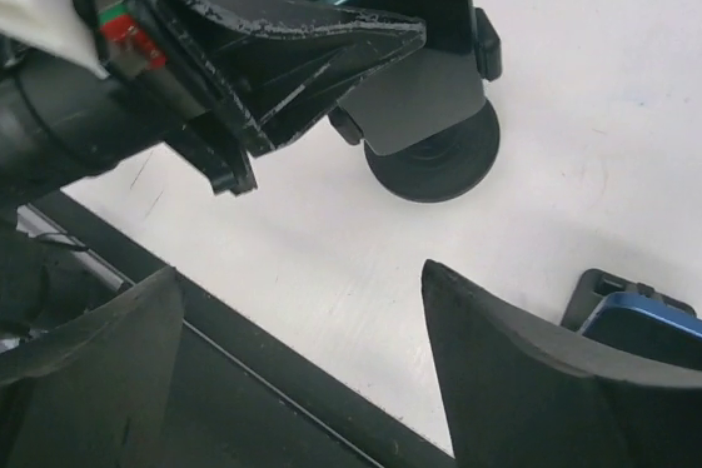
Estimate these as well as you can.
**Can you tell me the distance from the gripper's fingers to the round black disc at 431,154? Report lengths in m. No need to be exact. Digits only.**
0.28

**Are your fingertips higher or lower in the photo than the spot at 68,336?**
higher

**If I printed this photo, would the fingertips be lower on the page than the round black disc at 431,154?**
yes

